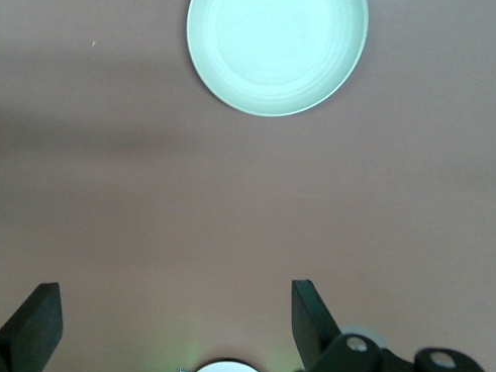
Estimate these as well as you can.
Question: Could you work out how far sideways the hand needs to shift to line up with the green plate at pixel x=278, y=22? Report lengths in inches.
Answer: Approximately 4.4 inches to the right.

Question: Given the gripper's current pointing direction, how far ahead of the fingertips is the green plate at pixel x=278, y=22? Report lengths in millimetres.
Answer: Roughly 363 millimetres.

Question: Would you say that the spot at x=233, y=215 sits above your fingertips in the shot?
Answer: Yes.

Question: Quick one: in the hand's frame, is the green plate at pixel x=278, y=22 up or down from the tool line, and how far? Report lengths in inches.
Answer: You'd move 7.0 inches up.

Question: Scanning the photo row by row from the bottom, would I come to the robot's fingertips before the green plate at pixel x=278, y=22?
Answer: Yes.

